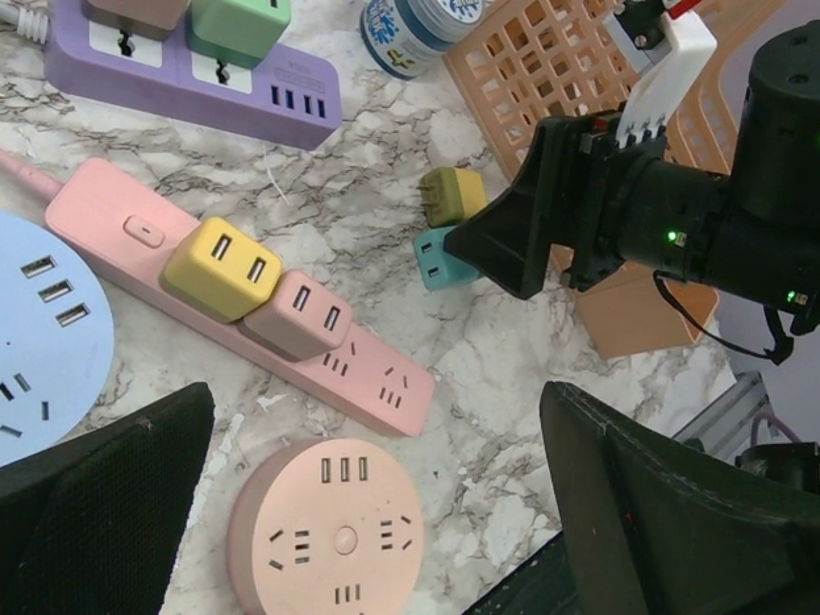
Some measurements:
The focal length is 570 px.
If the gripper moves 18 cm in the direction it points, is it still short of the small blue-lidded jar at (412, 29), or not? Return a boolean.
True
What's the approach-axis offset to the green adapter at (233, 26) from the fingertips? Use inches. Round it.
9 in.
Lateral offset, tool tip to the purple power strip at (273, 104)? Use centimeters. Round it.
7 cm left.
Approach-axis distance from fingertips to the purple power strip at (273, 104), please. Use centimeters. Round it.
23 cm.
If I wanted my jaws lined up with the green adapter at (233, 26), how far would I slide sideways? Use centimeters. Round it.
8 cm left.
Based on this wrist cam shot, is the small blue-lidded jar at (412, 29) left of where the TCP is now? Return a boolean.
False
